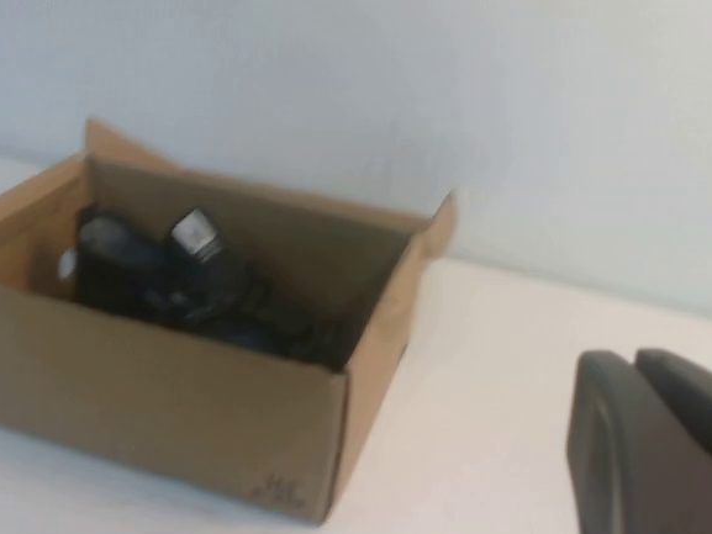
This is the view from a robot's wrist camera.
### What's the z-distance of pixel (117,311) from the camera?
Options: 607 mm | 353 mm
607 mm

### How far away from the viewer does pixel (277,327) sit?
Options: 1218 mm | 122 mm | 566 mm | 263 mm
566 mm

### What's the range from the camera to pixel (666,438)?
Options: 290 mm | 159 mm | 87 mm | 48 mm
87 mm

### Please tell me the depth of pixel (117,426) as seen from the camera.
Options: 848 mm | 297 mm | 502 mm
502 mm

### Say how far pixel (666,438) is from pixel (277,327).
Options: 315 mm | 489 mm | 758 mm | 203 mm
489 mm

